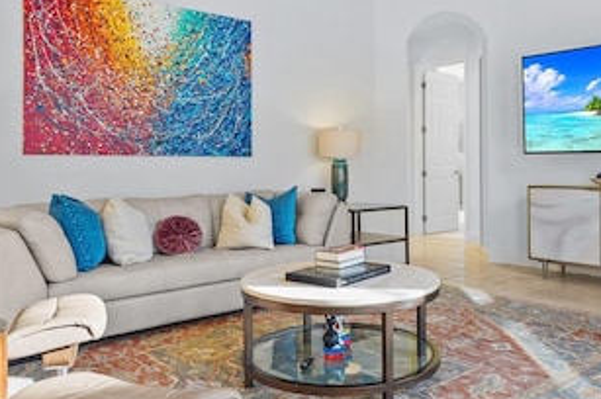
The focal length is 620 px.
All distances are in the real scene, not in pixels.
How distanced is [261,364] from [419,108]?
570cm

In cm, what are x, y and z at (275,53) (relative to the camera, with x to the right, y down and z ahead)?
(-21, -124, 523)

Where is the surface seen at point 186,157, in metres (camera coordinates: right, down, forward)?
(-0.84, -0.32, 4.70)

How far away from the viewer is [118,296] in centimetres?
345

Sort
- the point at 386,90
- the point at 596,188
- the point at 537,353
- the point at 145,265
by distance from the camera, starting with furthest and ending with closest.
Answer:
the point at 386,90 → the point at 596,188 → the point at 145,265 → the point at 537,353

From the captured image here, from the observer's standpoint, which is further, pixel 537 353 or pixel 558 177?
pixel 558 177

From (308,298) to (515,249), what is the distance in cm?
366

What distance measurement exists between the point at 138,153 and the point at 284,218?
1.13 m

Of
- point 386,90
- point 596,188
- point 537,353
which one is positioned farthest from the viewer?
point 386,90

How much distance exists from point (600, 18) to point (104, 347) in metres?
4.45

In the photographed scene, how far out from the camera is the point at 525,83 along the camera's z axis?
208 inches

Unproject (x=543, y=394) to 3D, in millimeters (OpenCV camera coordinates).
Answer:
(1018, 813, 2557)

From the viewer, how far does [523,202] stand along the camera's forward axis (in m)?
5.50

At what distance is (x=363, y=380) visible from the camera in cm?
258

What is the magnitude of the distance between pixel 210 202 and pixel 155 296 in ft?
3.31

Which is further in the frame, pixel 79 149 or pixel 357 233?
pixel 357 233

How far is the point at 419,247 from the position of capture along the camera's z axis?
680 centimetres

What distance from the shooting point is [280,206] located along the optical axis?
4.46m

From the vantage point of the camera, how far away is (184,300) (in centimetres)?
369

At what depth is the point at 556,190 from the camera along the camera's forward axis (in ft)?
15.9

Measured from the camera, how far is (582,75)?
489cm

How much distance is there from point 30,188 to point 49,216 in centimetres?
65

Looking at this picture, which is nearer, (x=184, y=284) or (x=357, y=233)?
(x=184, y=284)
